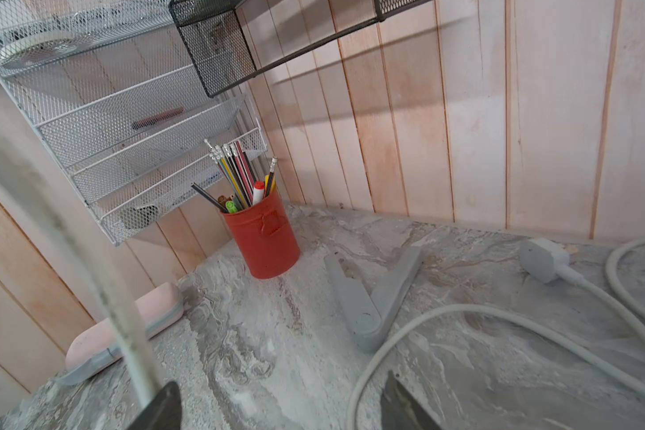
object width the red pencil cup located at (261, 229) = 3.3 inches.
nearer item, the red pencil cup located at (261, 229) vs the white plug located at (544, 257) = The white plug.
